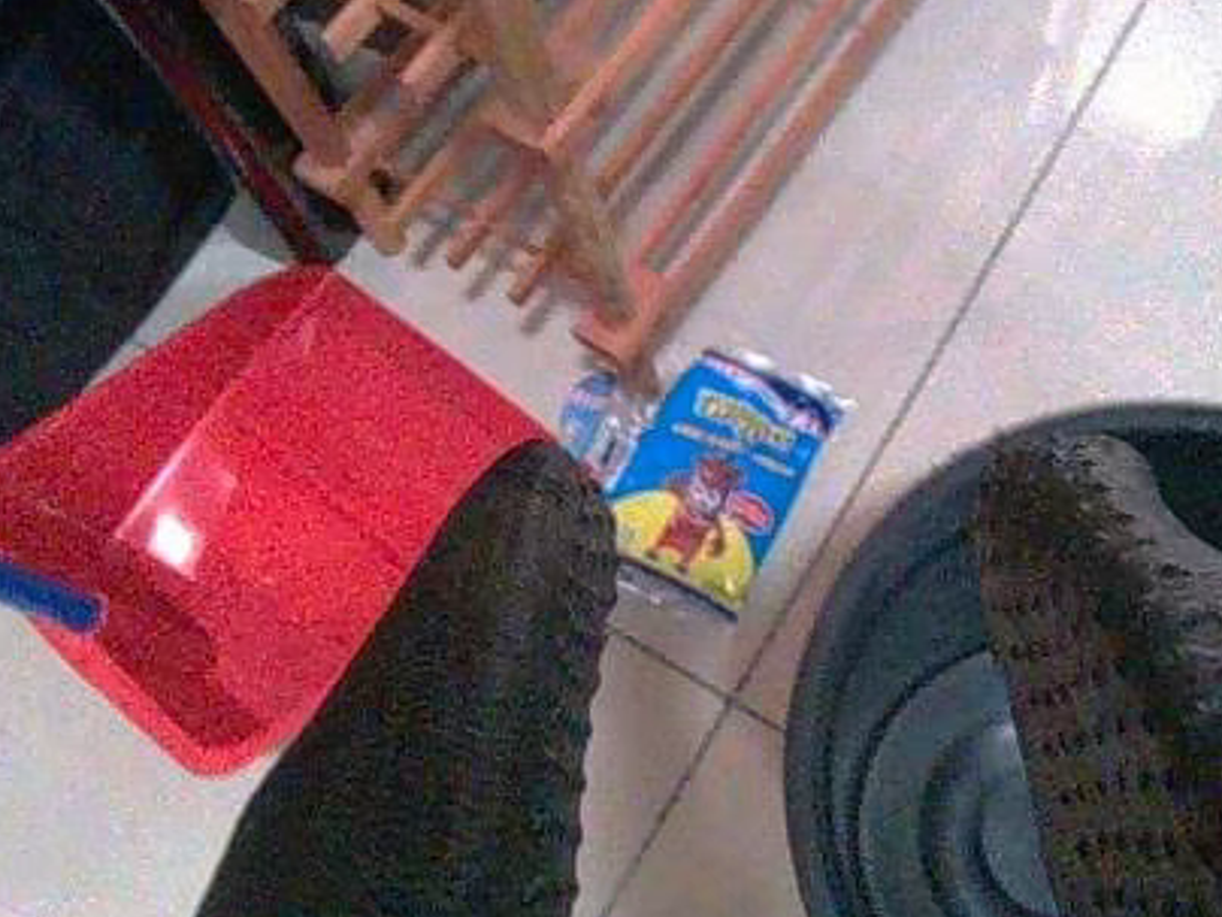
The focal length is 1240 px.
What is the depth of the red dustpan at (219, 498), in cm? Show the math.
Actual size: about 28.0 cm
Edge pixels: (75, 666), (385, 307)
Size in pixels = sqrt((385 - 75)^2 + (666 - 307)^2) = 474 px
Depth = focal length * actual size / size in pixels = 1240 * 28.0 / 474 = 73.2 cm
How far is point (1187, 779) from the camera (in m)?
0.066
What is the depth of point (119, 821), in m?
0.696
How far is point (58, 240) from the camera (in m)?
0.725
